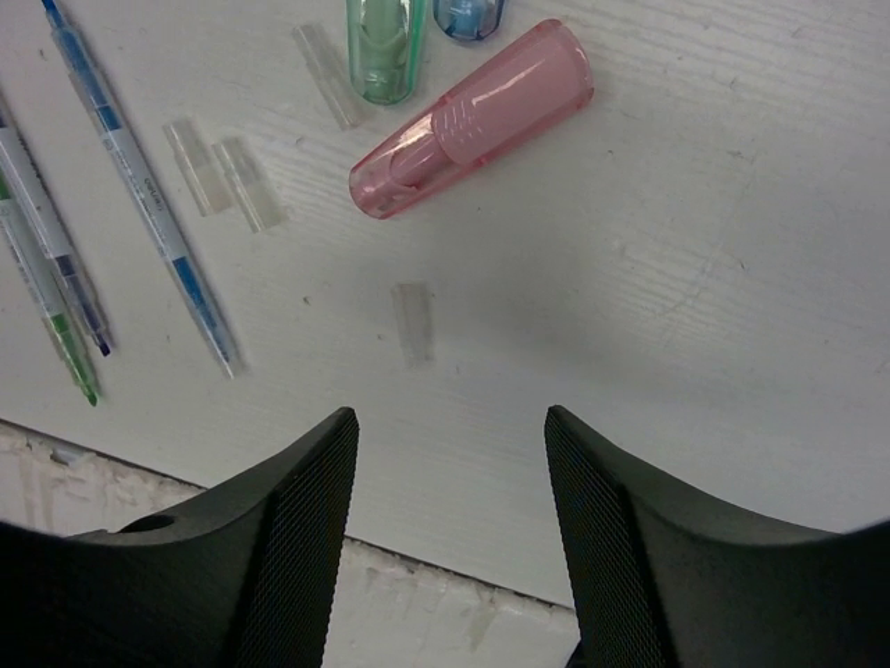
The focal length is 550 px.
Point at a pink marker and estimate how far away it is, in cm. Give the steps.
Pixel: (473, 117)
Opposite edges: (359, 207), (583, 50)
Span in pixels = √((583 − 359)² + (207 − 50)²) = 274 px
Actual span ≈ 8.5 cm
Distance = focal length × actual span ÷ span in pixels = 550 × 8.5 ÷ 274 = 17.1 cm
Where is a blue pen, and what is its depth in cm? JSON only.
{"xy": [141, 183], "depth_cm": 20.4}
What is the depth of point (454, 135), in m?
0.170
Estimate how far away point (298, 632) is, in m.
0.097
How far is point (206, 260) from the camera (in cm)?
21.5
